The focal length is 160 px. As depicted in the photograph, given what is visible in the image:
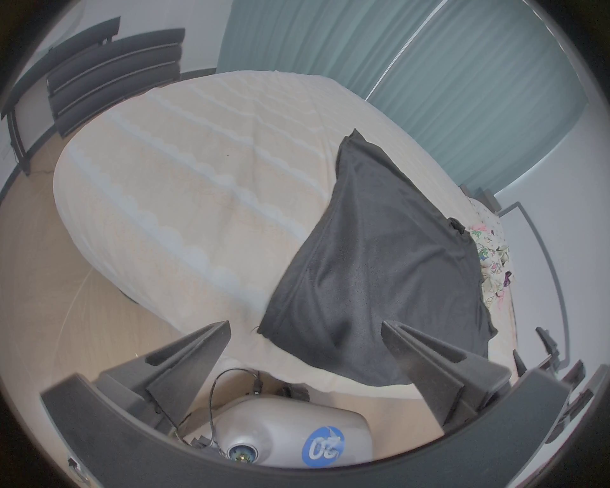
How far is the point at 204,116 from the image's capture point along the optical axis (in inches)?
7.25

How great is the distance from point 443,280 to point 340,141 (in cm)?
33.7

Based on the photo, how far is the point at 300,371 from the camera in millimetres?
118

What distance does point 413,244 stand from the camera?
240 millimetres

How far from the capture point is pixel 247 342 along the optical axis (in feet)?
0.368

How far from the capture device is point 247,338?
11.2cm

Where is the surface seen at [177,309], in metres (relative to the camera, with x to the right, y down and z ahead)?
(-0.101, 0.052, 0.106)

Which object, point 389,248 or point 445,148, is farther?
point 445,148

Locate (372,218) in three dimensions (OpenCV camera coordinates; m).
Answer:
(0.095, -0.035, 0.218)

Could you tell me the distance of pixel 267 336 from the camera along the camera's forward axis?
11.1 cm

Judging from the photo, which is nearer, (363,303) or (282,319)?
(282,319)

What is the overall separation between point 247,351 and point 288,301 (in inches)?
2.11

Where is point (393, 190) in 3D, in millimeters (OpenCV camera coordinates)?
(174, -104, 290)

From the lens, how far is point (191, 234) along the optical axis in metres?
0.118

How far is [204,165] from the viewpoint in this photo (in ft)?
0.488

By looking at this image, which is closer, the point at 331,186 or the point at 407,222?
the point at 331,186

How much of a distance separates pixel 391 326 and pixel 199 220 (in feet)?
0.523

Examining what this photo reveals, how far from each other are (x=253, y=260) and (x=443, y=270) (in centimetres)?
34.2

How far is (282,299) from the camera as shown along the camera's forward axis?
0.123 m

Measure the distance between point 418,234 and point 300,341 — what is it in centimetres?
27.2

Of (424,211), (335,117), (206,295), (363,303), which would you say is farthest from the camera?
(335,117)

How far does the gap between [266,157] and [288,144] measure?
0.058 metres

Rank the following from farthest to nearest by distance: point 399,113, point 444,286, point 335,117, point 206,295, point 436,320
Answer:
1. point 399,113
2. point 335,117
3. point 444,286
4. point 436,320
5. point 206,295
